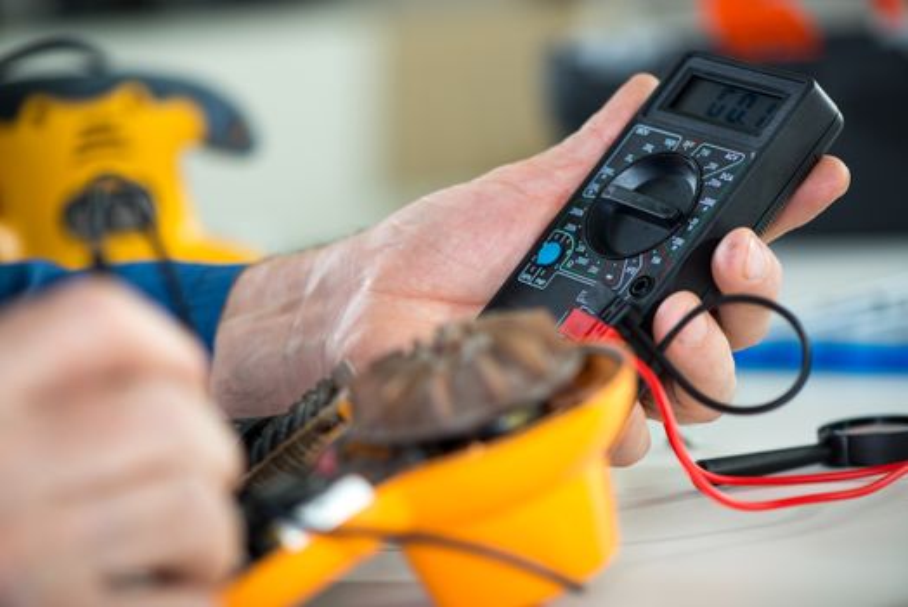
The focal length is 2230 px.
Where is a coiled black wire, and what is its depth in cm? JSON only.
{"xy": [713, 307], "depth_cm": 69.9}
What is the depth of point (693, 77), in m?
0.785
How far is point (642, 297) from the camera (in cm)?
72.2
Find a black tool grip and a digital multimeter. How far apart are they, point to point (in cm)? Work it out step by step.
Black tool grip: at (768, 460), depth ≈ 73.6 cm
Digital multimeter: at (678, 189), depth ≈ 74.5 cm
Offset across the image ≈ 9.4 cm
Depth offset = 74.5 − 73.6 = 0.9 cm
Distance = √(offset across the image² + depth offset²) = √(9.4² + 0.9²) = 9.4 cm
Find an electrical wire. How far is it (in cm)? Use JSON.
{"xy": [454, 547], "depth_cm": 57.5}
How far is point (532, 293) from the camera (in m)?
0.755
